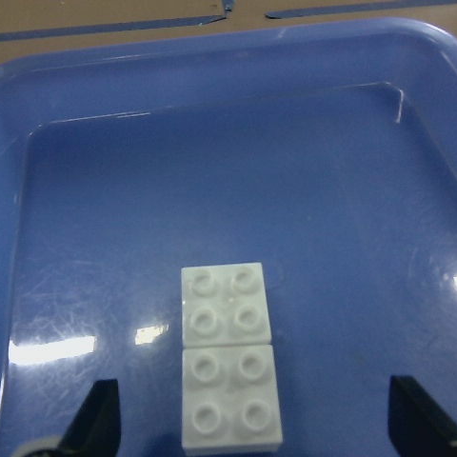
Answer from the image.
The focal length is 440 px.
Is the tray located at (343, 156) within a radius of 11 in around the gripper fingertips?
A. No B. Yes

B.

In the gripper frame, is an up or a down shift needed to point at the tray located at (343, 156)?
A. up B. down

A.

